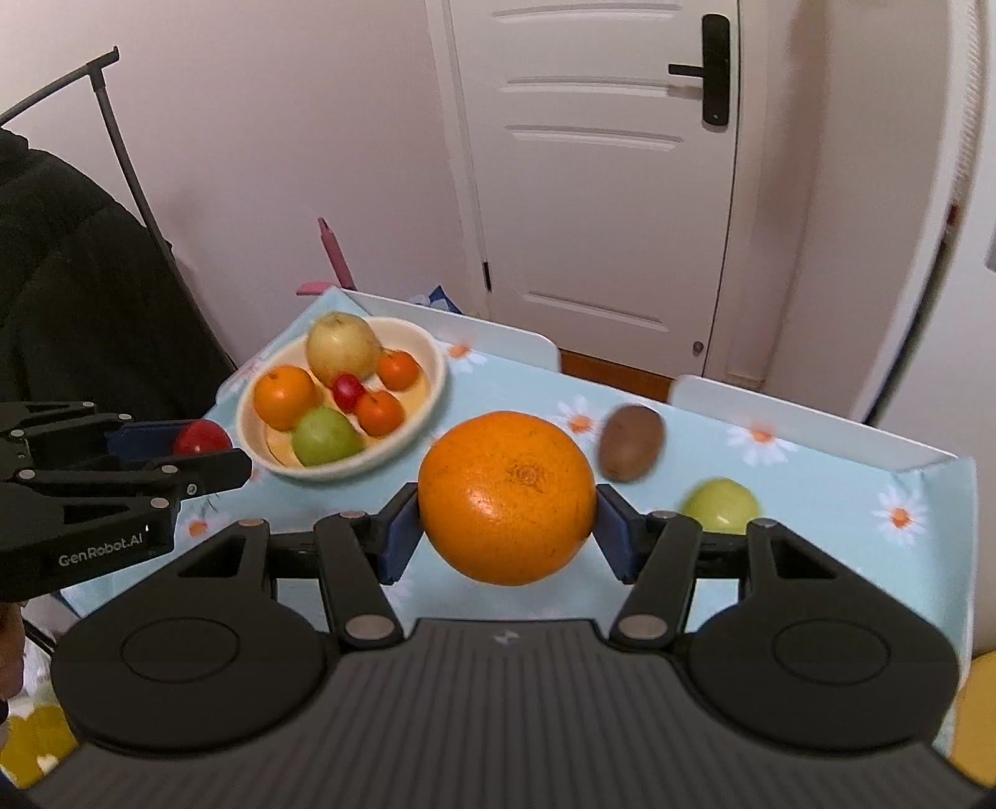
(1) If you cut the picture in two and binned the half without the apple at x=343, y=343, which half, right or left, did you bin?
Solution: right
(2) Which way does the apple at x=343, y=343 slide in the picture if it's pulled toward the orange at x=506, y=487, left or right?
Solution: right
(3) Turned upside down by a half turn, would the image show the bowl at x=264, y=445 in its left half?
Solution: no
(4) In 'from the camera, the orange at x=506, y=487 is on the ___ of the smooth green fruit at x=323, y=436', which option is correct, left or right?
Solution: right
